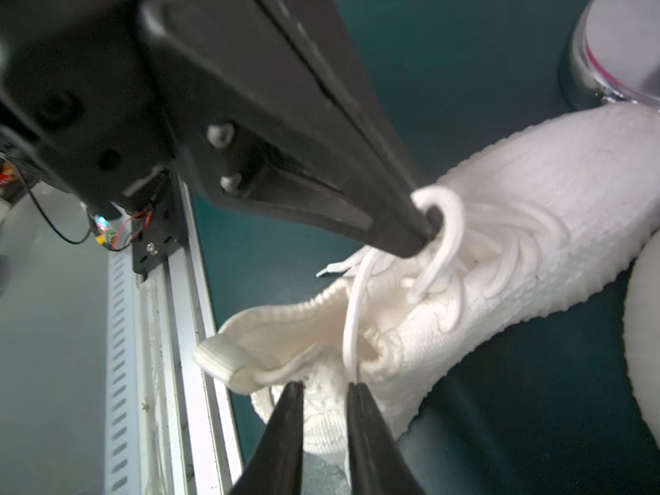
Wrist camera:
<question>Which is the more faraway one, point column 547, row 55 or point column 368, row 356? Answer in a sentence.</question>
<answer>In terms of distance to the camera, between point column 547, row 55 and point column 368, row 356 the larger belongs to point column 547, row 55.</answer>
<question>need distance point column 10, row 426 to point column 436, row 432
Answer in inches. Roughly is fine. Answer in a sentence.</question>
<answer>As the crow flies, point column 10, row 426 to point column 436, row 432 is 18 inches.</answer>
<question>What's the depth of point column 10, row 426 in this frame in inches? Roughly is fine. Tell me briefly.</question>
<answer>The depth of point column 10, row 426 is 12 inches.</answer>
